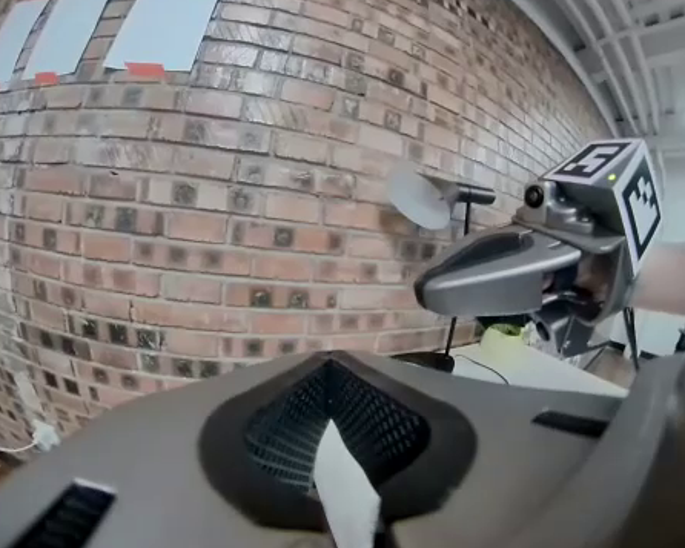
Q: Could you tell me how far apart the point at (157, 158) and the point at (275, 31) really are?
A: 37.3 centimeters.
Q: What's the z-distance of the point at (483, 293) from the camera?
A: 12.7 centimeters.
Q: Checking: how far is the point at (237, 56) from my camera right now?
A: 31.3 centimeters.
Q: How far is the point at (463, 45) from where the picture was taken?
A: 48.0 centimeters.
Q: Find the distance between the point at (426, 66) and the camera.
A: 45.7 centimeters.
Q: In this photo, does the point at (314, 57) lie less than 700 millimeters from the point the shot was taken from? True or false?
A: True.
